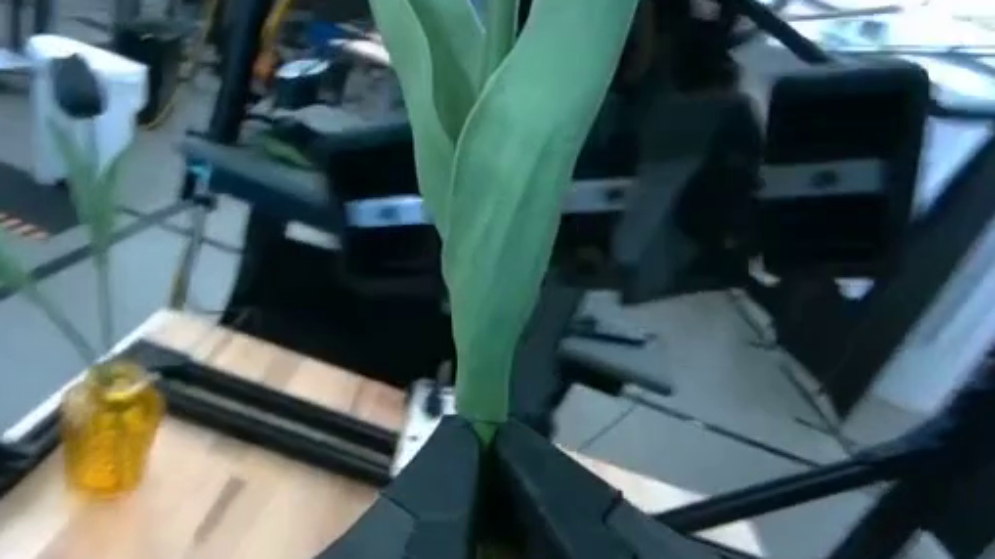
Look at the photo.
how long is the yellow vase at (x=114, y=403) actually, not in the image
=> 10.9 cm.
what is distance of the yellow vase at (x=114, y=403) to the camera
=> 48.3 cm.
